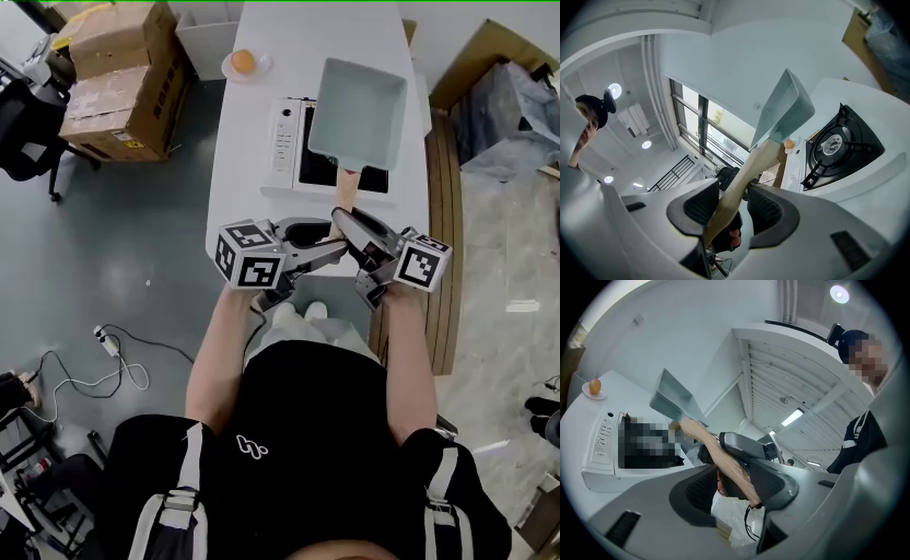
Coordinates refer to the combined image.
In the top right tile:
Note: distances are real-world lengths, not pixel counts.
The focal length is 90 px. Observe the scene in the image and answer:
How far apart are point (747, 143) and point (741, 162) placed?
101.5cm

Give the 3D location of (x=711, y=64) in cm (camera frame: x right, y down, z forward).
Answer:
(-39.7, -127.7, 120.5)

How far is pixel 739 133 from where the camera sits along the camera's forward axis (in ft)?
7.678

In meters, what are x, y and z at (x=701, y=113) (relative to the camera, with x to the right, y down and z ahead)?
(-1.025, -0.799, 2.546)

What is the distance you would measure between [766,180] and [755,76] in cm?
148.1

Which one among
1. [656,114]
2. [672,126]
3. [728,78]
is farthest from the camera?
[672,126]

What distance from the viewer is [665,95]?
2.782m

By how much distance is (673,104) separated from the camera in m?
3.406

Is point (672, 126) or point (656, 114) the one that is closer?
point (656, 114)

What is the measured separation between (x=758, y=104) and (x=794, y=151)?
963 mm

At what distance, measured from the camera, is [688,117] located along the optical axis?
11.027 feet

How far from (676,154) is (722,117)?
5.173 meters

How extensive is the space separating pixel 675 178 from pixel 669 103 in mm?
4297

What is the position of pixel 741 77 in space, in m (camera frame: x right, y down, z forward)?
(0.099, -0.913, 1.142)

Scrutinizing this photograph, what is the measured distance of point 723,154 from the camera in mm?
3460

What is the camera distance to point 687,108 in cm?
277.1

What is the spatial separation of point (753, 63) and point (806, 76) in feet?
2.219

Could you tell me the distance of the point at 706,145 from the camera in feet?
12.690

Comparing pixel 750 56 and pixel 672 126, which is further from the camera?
pixel 672 126

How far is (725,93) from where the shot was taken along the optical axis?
1451 millimetres

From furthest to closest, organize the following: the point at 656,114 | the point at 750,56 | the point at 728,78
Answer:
the point at 656,114, the point at 728,78, the point at 750,56

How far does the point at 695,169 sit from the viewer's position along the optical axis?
5.335m

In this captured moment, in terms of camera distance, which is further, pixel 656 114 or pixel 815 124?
pixel 656 114
